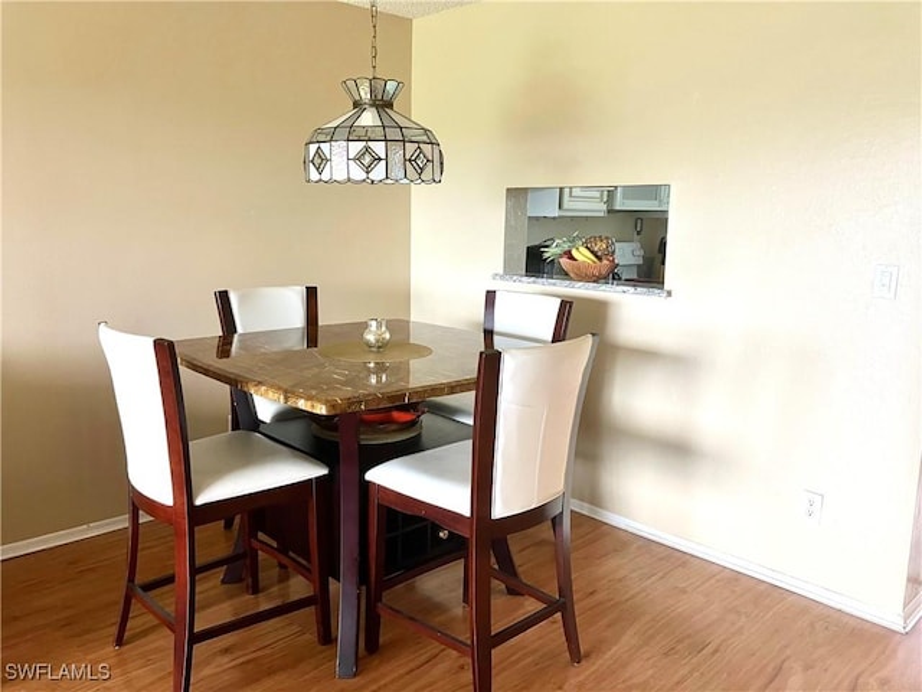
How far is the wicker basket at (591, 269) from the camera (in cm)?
319.5
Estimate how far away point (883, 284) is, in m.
2.41
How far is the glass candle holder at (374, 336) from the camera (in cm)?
254.3
